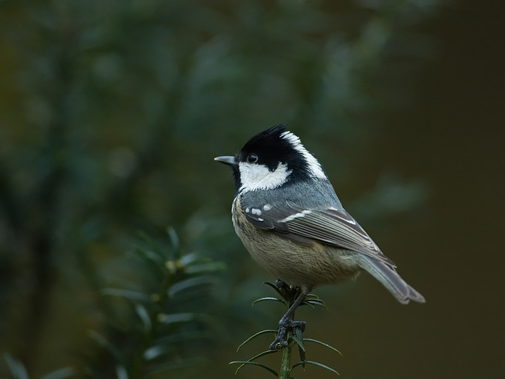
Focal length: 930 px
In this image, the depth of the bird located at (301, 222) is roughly 14 inches.
